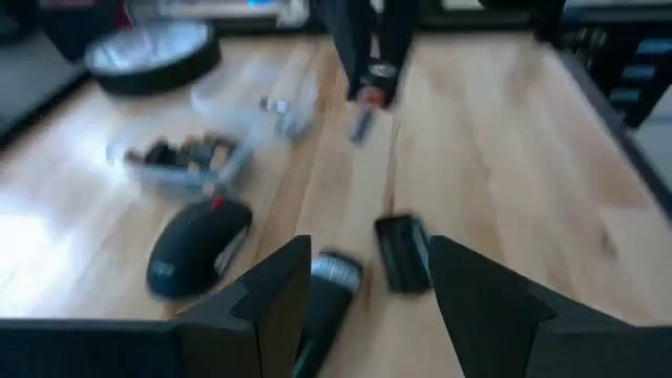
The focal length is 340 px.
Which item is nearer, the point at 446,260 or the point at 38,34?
the point at 446,260

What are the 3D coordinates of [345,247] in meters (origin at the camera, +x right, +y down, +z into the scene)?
(0.007, 0.048, 0.297)

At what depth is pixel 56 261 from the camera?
1.012ft

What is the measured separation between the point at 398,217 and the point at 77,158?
0.40 m

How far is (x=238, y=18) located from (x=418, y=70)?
39.3 cm

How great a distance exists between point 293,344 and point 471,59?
0.54m

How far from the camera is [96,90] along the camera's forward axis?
534 mm

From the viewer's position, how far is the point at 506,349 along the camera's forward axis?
2.60 inches

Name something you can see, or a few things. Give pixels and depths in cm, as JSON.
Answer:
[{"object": "black computer mouse", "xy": [197, 244], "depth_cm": 26.9}, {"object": "small black rectangular cover", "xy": [400, 252], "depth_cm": 27.5}]

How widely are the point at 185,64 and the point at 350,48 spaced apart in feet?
1.51

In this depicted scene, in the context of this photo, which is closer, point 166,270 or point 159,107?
point 166,270

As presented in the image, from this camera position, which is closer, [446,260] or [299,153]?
[446,260]

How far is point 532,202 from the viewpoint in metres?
0.32

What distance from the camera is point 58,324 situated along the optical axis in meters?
0.04

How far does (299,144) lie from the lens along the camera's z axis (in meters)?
0.40

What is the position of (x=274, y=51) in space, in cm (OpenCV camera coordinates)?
(-10.9, -24.0, 58.2)

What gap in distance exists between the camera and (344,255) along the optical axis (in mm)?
269

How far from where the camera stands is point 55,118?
487 millimetres
